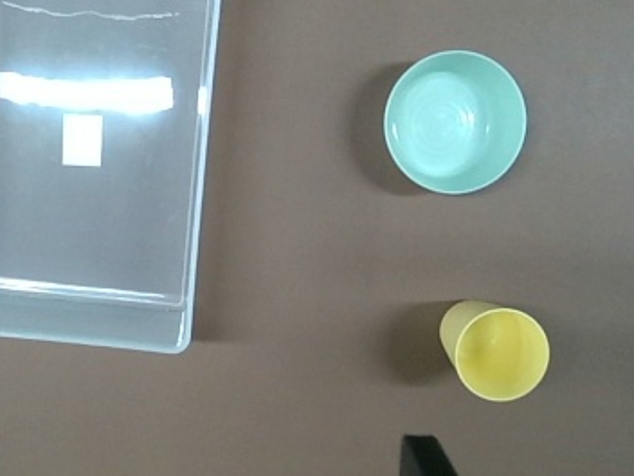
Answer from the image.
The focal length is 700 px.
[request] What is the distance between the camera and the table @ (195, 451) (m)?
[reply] Approximately 0.649 m.
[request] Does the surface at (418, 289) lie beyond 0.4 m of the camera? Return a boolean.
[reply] True
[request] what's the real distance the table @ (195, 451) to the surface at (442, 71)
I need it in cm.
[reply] Approximately 41.3 cm.
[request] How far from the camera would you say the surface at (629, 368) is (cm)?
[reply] Approximately 68.2 cm.
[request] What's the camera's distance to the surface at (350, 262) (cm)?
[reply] Approximately 64.6 cm.
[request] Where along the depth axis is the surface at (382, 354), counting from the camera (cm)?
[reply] Approximately 65.8 cm.
